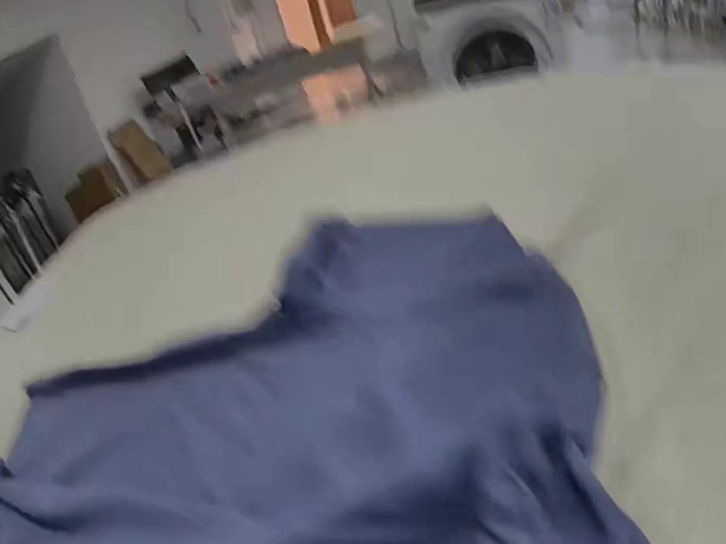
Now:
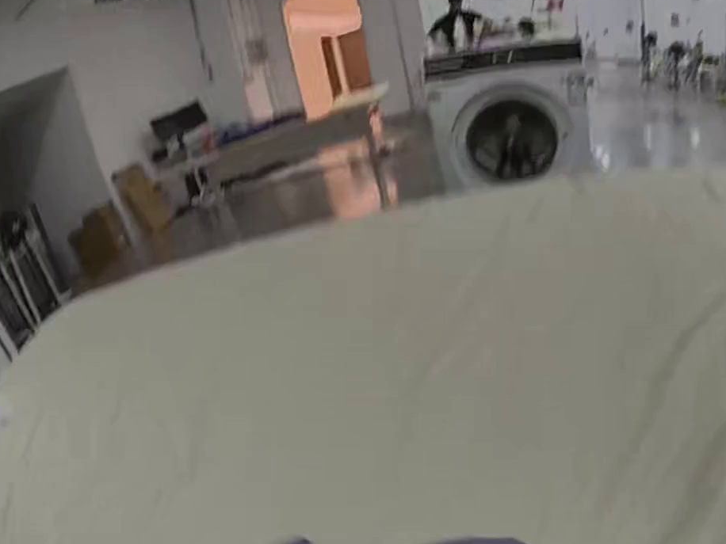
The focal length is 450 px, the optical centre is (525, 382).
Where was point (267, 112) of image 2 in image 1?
[256, 59]
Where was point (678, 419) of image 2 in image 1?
[589, 172]
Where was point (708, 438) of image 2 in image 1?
[607, 178]
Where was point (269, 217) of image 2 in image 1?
hidden
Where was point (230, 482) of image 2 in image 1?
[284, 239]
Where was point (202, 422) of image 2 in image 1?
[257, 222]
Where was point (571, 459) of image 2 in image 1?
[517, 190]
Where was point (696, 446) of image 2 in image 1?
[599, 181]
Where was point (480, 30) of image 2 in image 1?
out of view
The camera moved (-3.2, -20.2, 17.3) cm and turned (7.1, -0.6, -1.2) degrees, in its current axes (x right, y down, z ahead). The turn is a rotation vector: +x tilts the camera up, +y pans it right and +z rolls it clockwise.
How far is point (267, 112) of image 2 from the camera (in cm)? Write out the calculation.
In image 1: (256, 59)
Lens distortion: too large to triangulate
Estimated depth: about 495.0 cm
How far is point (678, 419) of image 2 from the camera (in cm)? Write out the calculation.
In image 1: (589, 172)
Lens distortion: too large to triangulate
Estimated depth: about 32.1 cm
